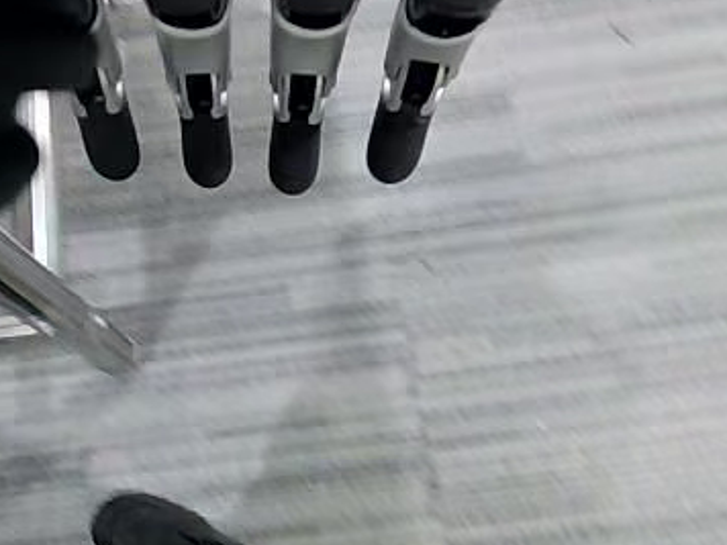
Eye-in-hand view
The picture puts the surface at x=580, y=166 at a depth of 689 mm.
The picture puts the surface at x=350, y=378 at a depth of 606 mm.
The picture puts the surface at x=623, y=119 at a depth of 708 mm.
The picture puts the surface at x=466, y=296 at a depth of 642 mm.
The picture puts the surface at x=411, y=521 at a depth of 585 mm.
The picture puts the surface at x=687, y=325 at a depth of 665 mm.
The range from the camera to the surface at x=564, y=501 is 611 mm.
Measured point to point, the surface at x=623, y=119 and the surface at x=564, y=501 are 376 mm apart.
